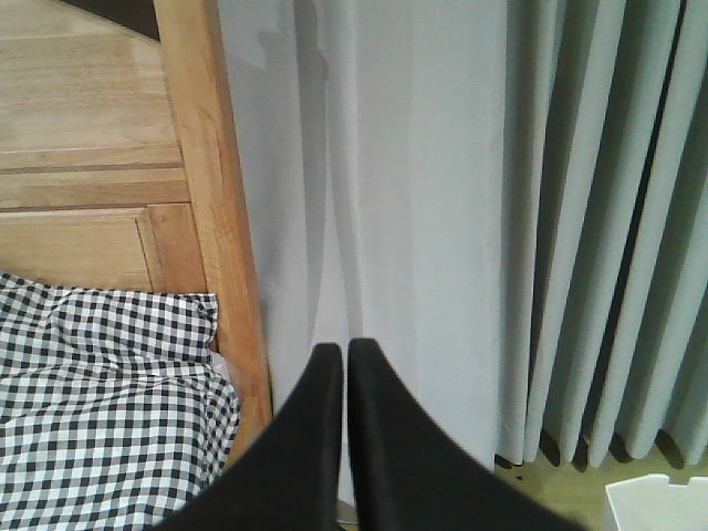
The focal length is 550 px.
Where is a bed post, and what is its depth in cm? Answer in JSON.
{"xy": [190, 30], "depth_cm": 67.3}
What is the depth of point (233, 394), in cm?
83.6
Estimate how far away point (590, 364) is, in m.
1.108
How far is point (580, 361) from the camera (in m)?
1.113
